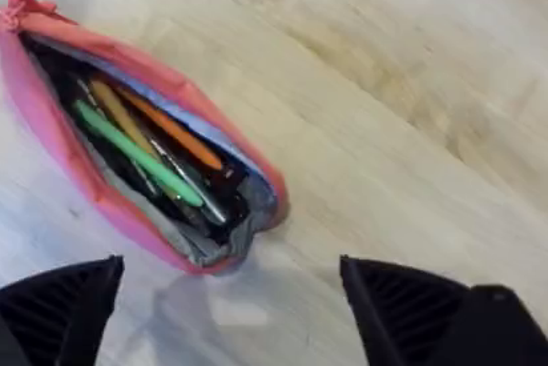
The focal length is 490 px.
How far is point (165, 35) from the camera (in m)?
0.39
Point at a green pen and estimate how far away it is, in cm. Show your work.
Location: (97, 124)
Endpoints: (74, 104), (201, 205)
Span in pixels = √((201 − 74)² + (205 − 104)²) = 162 px
Actual span ≈ 11.3 cm
Distance = focal length × actual span ÷ span in pixels = 490 × 11.3 ÷ 162 = 34.2 cm
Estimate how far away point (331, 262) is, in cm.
37.2
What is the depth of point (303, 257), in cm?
37.3
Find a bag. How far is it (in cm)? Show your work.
Location: (59, 59)
Endpoints: (73, 180), (179, 74)
Span in pixels = √((179 − 73)² + (180 − 74)²) = 150 px
Actual span ≈ 9.3 cm
Distance = focal length × actual span ÷ span in pixels = 490 × 9.3 ÷ 150 = 30.4 cm
